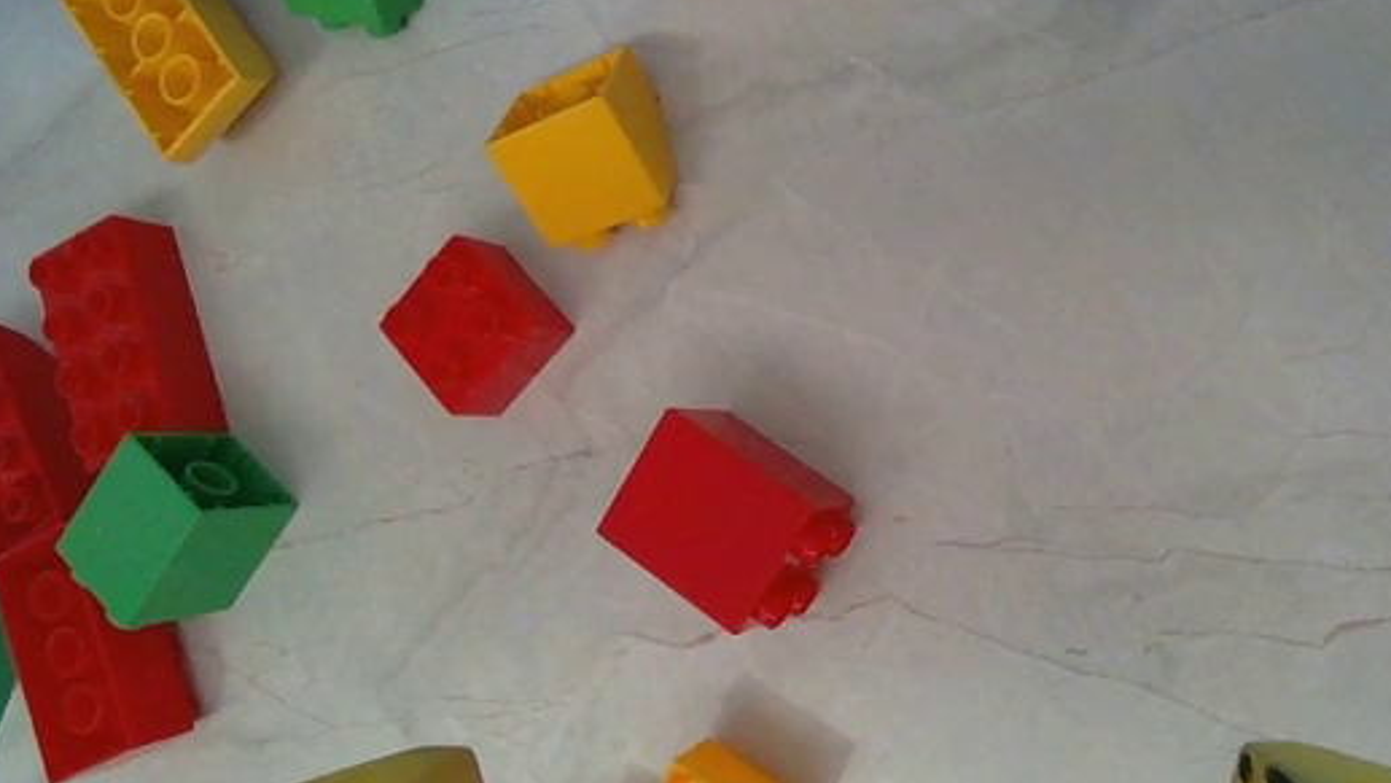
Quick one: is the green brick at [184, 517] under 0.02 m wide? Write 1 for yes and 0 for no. 0
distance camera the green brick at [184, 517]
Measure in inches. 10.1 in, roughly.
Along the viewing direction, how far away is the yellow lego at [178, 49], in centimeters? It's about 27.6 cm away.
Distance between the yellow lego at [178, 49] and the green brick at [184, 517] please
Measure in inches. Close to 4.8 in.
